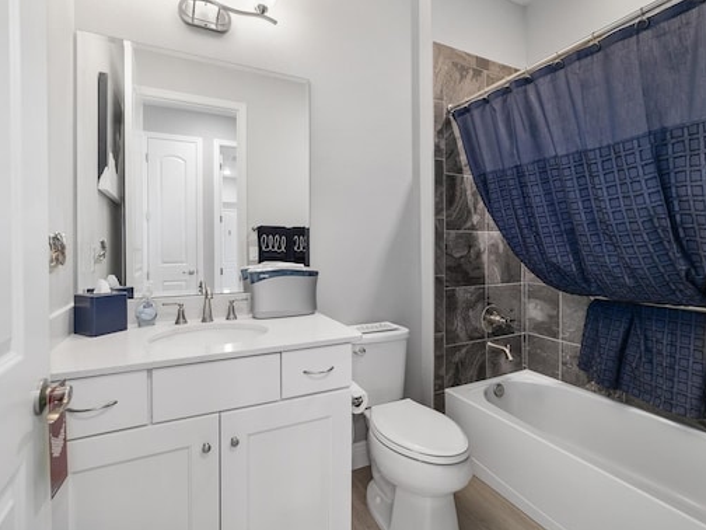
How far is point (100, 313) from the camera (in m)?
1.256
